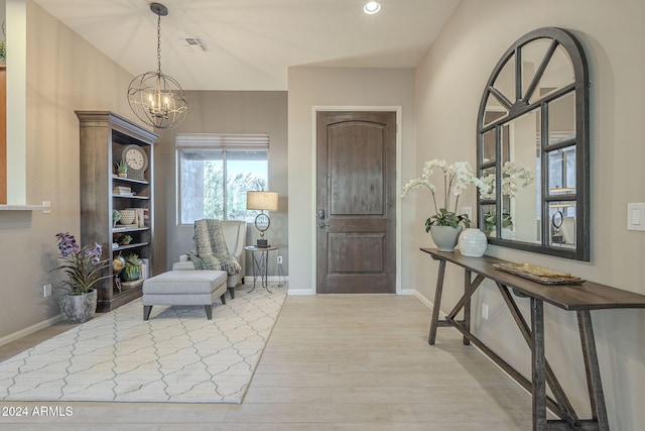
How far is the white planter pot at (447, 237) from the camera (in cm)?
250.0
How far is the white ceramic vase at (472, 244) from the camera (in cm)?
224.0
